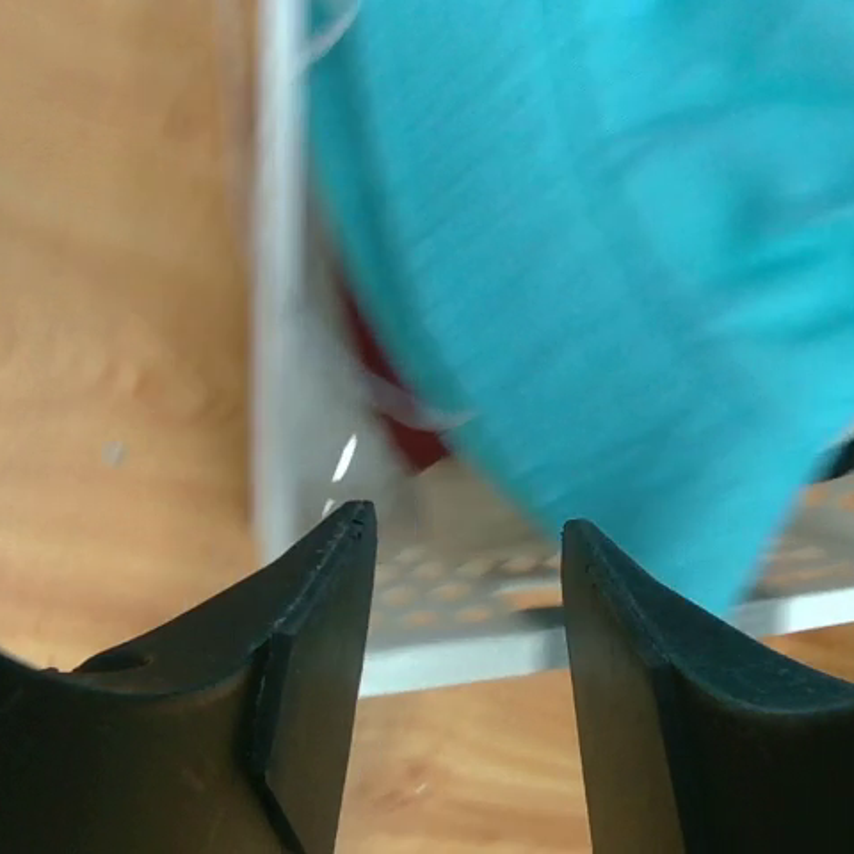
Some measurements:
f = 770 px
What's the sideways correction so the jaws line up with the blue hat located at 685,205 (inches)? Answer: Right by 1.8 inches.
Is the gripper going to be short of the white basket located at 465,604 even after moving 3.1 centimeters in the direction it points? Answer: No.
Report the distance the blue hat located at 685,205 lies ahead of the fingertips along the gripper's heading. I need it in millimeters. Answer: 64 millimeters.
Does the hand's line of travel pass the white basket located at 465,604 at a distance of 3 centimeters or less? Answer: No.
